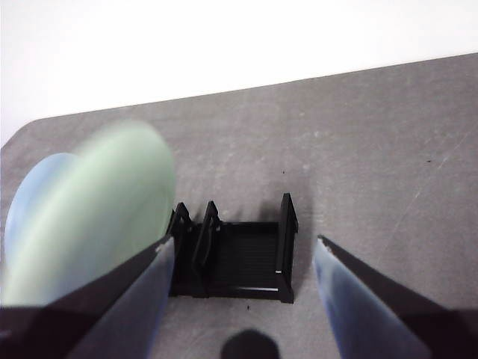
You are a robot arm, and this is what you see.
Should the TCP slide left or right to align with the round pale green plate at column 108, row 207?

left

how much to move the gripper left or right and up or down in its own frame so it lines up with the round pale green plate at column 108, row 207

left: 11.9 cm, then down: 5.9 cm

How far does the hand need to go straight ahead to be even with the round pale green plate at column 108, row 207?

15.2 cm

